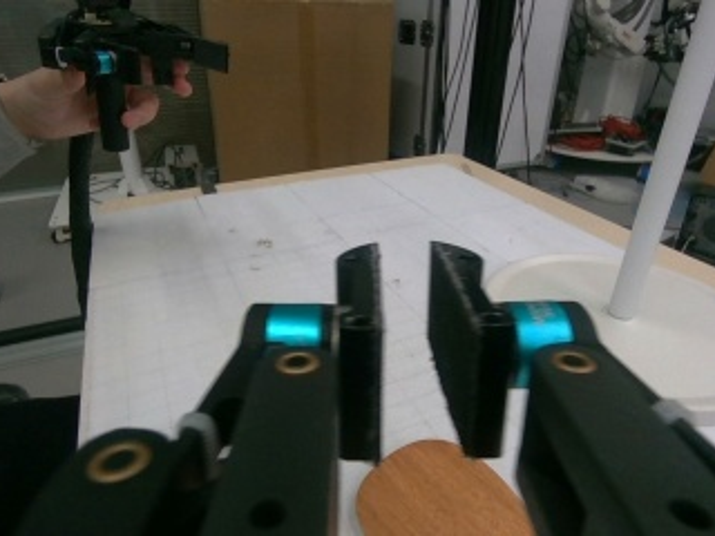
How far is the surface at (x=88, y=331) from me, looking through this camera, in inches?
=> Around 14.9 inches.
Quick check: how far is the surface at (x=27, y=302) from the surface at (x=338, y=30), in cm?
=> roughly 147.4 centimeters
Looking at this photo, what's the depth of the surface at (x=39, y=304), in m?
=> Roughly 1.581 meters from the viewpoint.
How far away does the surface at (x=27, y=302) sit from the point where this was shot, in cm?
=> It's roughly 160.0 centimeters from the lens.
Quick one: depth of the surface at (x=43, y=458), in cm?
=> Estimated at 38.2 centimeters.
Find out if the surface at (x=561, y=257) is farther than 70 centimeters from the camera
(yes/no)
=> no
